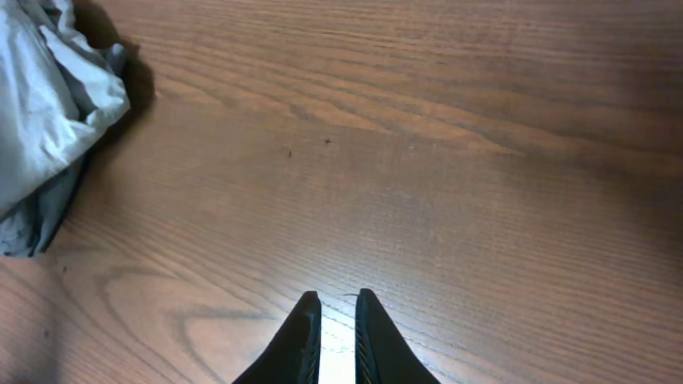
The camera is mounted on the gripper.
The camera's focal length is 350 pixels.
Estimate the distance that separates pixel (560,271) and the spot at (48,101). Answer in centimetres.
48 centimetres

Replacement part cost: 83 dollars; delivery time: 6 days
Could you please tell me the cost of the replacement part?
83 dollars

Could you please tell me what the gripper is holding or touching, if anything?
The gripper does not appear to be holding anything.

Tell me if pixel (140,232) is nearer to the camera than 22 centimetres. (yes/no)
no

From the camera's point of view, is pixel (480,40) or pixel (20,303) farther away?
pixel (20,303)

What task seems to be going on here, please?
It isn't clear, but the gripper may be about to handle the crumpled fabric-like item at the upper left.

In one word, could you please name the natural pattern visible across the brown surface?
Woodgrain

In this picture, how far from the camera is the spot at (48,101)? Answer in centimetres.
34 centimetres

